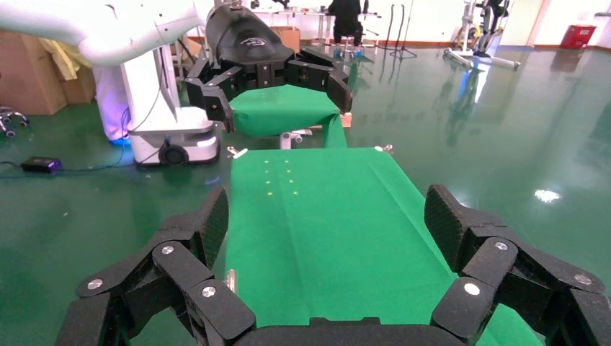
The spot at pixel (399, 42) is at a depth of 17 ft.
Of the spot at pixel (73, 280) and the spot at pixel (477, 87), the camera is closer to the spot at pixel (73, 280).
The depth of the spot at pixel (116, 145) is 7 ft.
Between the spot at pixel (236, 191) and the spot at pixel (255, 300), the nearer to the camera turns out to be the spot at pixel (255, 300).
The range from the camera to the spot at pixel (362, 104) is 10 ft.
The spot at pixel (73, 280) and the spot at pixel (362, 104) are 9 ft apart.
